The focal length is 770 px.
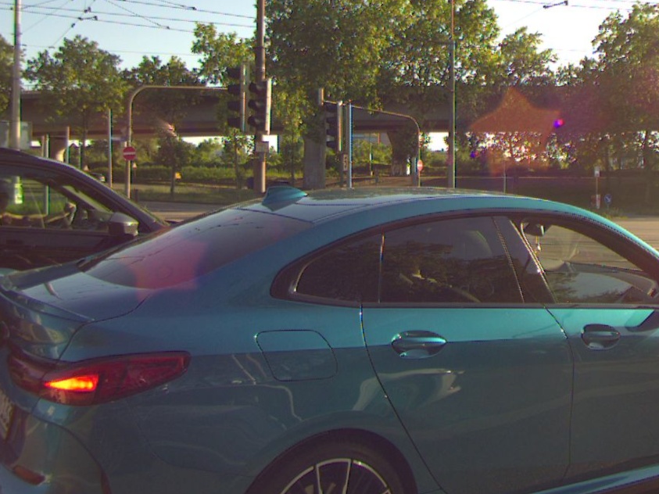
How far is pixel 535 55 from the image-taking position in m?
73.7

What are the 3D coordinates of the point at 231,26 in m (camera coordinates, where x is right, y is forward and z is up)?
(-7.00, 55.24, 15.34)

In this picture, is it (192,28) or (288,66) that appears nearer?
(288,66)

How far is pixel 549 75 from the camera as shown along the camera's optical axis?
74219 mm

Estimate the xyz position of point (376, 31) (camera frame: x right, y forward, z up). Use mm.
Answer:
(2877, 45959, 12602)

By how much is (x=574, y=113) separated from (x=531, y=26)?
10.1 meters

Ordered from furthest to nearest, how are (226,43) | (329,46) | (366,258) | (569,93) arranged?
(569,93)
(226,43)
(329,46)
(366,258)

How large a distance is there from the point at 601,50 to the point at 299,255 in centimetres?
7270

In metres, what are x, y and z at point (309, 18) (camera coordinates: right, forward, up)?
(-1.14, 45.93, 13.29)

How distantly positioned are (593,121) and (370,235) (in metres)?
71.6

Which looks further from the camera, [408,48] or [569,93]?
[569,93]

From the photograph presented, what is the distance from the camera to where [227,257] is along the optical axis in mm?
2611

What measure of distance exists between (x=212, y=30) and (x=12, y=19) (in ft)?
61.8

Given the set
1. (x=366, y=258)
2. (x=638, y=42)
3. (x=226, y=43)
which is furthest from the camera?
(x=638, y=42)

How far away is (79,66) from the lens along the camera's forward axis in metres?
74.5

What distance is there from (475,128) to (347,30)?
28.3 m

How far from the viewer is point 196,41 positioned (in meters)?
52.4

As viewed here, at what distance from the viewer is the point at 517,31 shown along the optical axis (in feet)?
254

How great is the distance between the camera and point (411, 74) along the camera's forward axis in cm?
5669

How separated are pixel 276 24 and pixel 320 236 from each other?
48.2m

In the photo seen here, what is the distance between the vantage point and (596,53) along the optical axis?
226 ft

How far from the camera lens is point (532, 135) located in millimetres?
72993

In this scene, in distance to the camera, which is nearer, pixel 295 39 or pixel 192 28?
pixel 295 39
